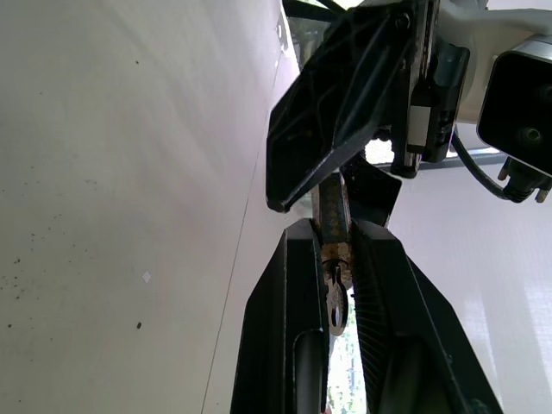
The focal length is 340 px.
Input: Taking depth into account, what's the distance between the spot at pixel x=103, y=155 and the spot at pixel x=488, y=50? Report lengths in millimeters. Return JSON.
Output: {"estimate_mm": 189}
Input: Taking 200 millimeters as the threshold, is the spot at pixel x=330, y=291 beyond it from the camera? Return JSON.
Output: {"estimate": false}
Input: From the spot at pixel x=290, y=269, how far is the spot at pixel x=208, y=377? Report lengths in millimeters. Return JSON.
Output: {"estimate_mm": 247}
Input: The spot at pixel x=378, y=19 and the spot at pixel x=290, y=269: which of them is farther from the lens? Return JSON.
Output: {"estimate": "spot at pixel x=378, y=19"}
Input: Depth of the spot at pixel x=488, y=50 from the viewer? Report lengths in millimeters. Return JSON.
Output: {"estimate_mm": 130}
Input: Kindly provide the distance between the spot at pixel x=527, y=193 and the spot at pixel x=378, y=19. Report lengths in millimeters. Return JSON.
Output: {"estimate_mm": 124}
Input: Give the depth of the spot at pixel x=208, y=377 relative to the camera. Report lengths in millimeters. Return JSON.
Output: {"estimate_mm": 276}
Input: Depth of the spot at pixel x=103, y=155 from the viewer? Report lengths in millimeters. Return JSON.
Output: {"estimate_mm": 187}
